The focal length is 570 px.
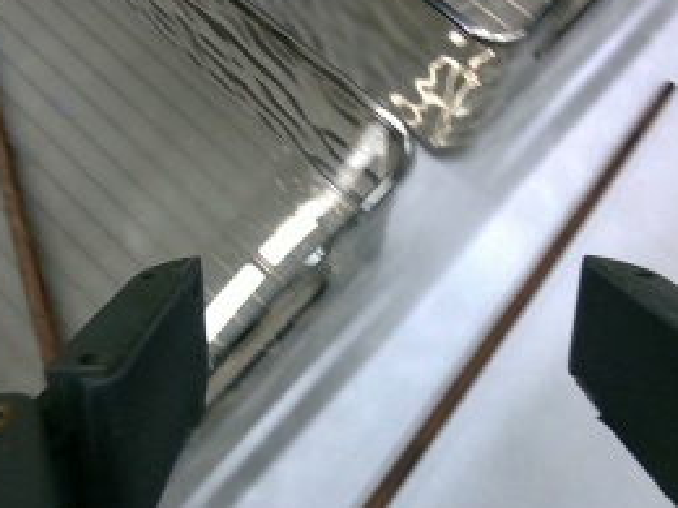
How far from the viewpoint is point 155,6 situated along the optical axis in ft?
0.651

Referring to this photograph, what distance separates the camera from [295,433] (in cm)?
19.2

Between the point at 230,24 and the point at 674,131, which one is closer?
the point at 230,24

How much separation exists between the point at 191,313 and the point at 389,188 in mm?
59

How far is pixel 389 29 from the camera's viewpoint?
169 millimetres

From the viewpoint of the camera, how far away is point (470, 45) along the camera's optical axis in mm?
143

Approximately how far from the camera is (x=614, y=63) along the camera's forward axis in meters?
0.222

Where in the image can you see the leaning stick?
[1, 162]

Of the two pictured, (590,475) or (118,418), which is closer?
(118,418)

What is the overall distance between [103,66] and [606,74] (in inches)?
7.82

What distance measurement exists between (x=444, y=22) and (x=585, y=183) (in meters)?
0.099

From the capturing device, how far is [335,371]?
0.645ft

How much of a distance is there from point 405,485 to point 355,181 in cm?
10.8

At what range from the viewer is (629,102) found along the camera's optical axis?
218 mm

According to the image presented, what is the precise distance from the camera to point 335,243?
0.129 metres

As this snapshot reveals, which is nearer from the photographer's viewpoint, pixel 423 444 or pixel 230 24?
pixel 230 24

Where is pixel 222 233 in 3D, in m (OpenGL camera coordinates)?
(-0.042, 0.008, -0.206)

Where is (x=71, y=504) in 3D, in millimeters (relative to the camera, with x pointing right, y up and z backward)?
(-32, -30, -67)
